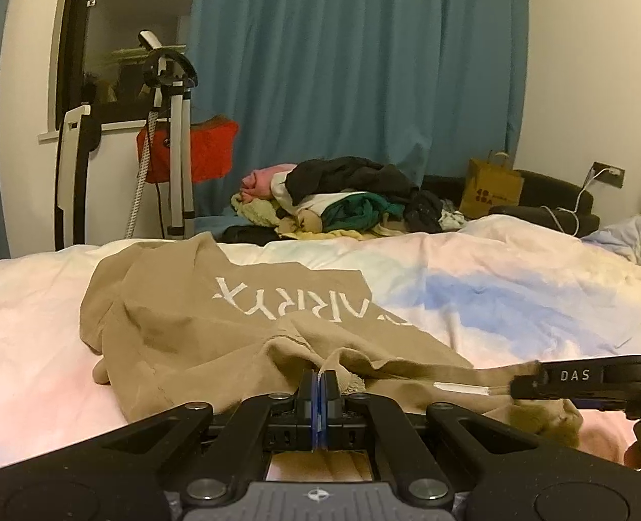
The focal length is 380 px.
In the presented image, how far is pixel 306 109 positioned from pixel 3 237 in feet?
5.14

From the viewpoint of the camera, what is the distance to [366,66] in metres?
1.55

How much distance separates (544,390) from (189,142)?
3.641 ft

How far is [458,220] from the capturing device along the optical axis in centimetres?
146.5

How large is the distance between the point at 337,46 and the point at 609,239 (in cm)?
133.8

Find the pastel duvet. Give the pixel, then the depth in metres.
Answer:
[493, 285], 0.577 metres

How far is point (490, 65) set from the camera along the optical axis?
1.67 meters

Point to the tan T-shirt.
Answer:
[224,335]

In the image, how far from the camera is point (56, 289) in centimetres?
41.4

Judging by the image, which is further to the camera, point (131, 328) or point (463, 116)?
point (463, 116)

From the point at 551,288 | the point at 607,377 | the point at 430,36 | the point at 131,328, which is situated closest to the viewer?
the point at 607,377

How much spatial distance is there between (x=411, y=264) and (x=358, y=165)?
2.575 ft

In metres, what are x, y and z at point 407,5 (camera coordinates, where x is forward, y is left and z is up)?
(1.451, -0.405, 1.206)

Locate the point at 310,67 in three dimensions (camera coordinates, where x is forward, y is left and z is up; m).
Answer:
(1.480, 0.043, 0.833)

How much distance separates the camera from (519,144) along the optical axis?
1.87 meters

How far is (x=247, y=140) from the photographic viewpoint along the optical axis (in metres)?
1.53

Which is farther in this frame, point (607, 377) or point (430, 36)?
point (430, 36)

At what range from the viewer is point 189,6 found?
1400 mm

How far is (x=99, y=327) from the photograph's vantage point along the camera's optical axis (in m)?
0.34
